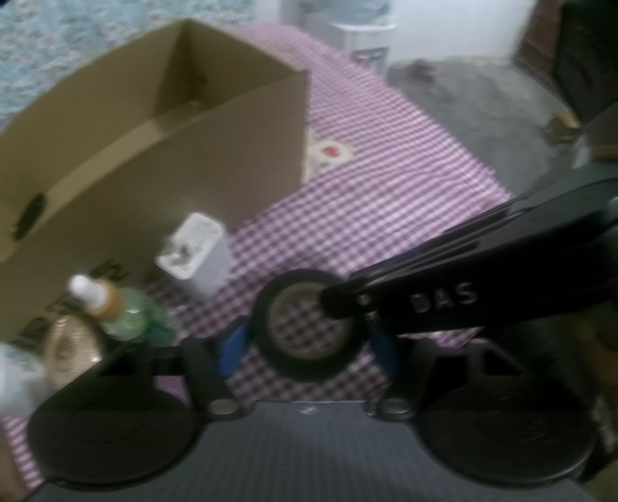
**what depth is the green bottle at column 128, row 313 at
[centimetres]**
12.5

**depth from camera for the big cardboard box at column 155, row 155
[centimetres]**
12.0

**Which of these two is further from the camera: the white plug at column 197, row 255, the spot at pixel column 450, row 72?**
spot at pixel column 450, row 72

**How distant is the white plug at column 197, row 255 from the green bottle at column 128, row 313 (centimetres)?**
5.2

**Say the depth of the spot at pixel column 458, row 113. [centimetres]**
109.1

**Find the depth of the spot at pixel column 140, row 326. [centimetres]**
13.3

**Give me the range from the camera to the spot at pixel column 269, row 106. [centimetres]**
14.6

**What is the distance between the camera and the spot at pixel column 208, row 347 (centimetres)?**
10.1

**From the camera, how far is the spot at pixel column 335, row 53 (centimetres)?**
36.1

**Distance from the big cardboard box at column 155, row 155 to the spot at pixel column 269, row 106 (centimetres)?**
6.8

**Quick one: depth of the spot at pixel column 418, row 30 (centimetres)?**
107.6

